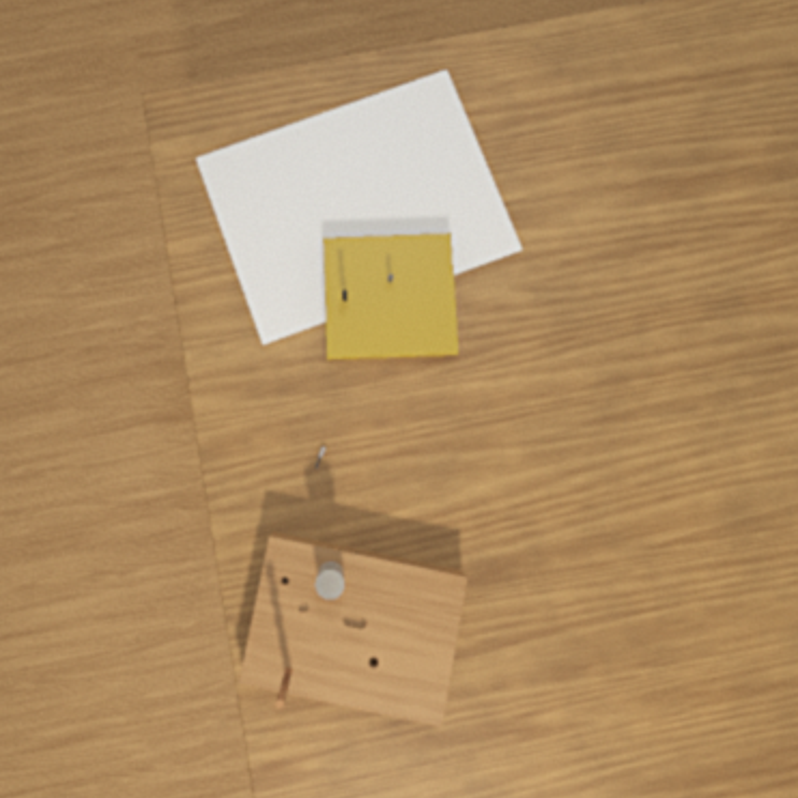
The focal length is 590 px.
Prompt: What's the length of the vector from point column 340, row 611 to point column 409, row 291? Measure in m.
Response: Around 0.305 m

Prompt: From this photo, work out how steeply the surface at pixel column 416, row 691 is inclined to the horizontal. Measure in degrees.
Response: Around 0°

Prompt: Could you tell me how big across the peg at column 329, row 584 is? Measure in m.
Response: Around 0.024 m

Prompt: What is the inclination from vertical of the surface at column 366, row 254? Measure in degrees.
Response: Around 90°

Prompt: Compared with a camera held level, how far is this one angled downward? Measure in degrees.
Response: Around 83°

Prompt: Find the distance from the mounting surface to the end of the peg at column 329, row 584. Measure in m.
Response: Around 0.034 m

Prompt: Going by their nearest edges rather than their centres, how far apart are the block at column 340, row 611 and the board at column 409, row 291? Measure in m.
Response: Around 0.172 m

